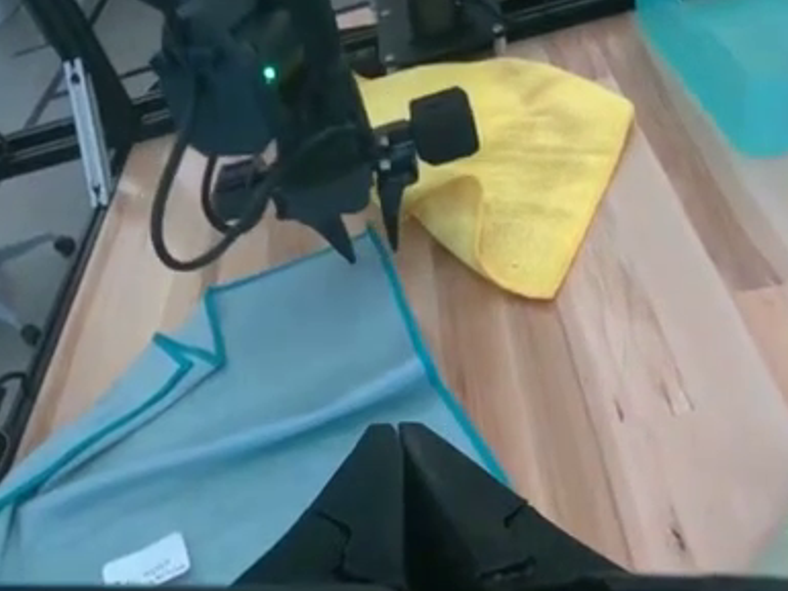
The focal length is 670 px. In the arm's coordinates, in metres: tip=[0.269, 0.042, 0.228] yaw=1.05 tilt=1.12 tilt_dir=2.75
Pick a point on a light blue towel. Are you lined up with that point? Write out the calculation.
Light blue towel: at (203, 455)
Where the gripper would land, going straight down: below the image
Gap right in the image: about -0.161 m
Gap up in the image: about 0.178 m
Image right, in the arm's axes = (cos(yaw), sin(yaw)) = (cos(1.05), sin(1.05)) = (0.498, 0.867)
Image up, in the arm's axes = (-sin(yaw), cos(yaw)) = (-0.867, 0.498)
Move = gap right * image right + gap up * image up = -0.161 * (0.498, 0.867) + 0.178 * (-0.867, 0.498) = (-0.235, -0.051) m
Target = tip + move = (0.269, 0.042) + (-0.235, -0.051) = (0.034, -0.009) m
Length of the move = sqrt((-0.235)^2 + (-0.051)^2) = 0.240 m
Lined up (within 0.02 m)? 0.240 >= 0.02, so no
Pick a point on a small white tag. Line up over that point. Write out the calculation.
Small white tag: at (152, 565)
Where the gripper would land, going straight down: below the image
Gap right in the image: about -0.184 m
Gap up in the image: about 0.106 m
Image right, in the arm's axes = (cos(yaw), sin(yaw)) = (cos(1.05), sin(1.05)) = (0.498, 0.867)
Image up, in the arm's axes = (-sin(yaw), cos(yaw)) = (-0.867, 0.498)
Move = gap right * image right + gap up * image up = -0.184 * (0.498, 0.867) + 0.106 * (-0.867, 0.498) = (-0.184, -0.107) m
Target = tip + move = (0.269, 0.042) + (-0.184, -0.107) = (0.085, -0.065) m
Length of the move = sqrt((-0.184)^2 + (-0.107)^2) = 0.213 m
Lined up before moving (within 0.02 m)? 0.213 >= 0.02, so no
